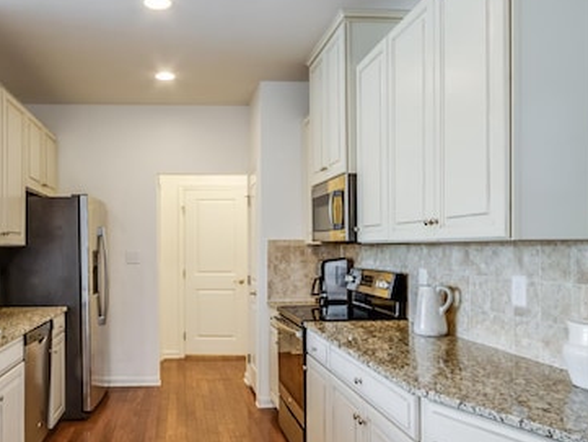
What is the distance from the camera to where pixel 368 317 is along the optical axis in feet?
10.0

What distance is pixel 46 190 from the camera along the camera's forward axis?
3831 mm

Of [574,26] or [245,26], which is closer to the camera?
[574,26]

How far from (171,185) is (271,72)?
229 cm

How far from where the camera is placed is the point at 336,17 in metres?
2.95

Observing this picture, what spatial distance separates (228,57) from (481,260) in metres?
2.23

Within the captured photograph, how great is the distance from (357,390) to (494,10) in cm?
149

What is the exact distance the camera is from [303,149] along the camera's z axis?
4066 mm

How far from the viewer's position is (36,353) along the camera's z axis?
8.83 ft

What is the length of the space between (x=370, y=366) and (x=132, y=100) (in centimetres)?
341

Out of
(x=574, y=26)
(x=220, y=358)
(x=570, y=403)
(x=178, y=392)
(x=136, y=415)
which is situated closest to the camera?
(x=570, y=403)

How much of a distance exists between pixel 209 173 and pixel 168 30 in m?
1.76

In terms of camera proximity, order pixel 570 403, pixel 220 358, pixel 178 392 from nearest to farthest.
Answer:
pixel 570 403, pixel 178 392, pixel 220 358

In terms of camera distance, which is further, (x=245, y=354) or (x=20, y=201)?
(x=245, y=354)

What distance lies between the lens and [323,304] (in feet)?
11.0

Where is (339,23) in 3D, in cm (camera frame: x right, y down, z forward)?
(24, -114, 291)

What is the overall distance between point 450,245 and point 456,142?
2.47 ft

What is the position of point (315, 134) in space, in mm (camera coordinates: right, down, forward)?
(122, -600, 3446)

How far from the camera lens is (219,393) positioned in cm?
423

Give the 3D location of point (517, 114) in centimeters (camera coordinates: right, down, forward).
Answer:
(70, -33, 168)

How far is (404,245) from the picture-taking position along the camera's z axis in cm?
301

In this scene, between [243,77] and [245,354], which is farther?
[245,354]

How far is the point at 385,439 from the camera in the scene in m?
1.79
